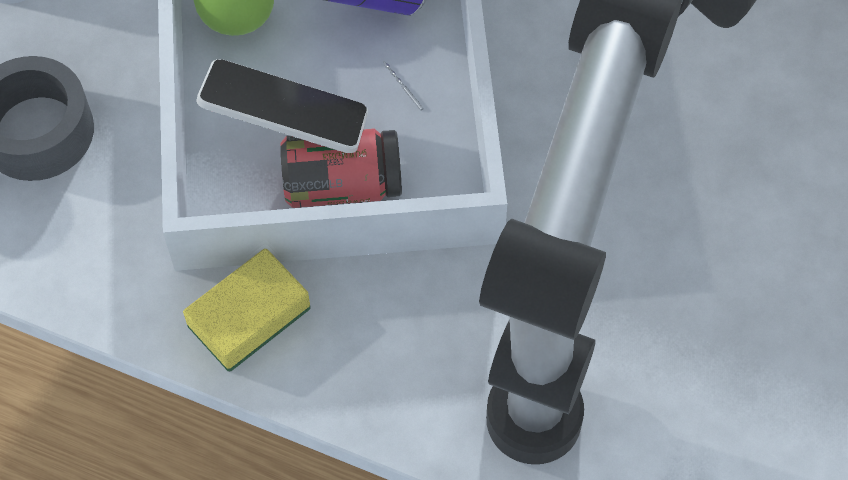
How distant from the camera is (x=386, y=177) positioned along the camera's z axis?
150.0 centimetres

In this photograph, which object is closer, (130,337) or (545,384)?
(545,384)

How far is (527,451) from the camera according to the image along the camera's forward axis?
1404 millimetres

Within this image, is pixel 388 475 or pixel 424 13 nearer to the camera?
pixel 388 475

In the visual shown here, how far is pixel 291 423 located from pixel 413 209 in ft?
0.700

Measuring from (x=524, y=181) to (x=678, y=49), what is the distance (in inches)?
8.33

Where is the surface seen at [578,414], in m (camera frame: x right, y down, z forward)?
(0.130, 0.147, 1.415)

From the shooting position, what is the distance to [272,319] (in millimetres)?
1460

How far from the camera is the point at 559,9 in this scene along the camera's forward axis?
1648 mm

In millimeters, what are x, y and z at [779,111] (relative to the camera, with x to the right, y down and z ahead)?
(337, -122, 1592)

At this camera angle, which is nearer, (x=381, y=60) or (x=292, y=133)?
(x=292, y=133)

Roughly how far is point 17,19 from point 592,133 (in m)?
0.713

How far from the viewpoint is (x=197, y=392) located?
1466 mm

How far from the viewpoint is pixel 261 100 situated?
1.498m

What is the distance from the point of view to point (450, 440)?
1.442 m

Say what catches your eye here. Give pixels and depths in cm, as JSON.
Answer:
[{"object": "phone", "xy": [283, 106], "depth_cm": 150.0}]

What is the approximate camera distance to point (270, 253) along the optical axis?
1491 mm

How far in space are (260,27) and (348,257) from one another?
0.266 m
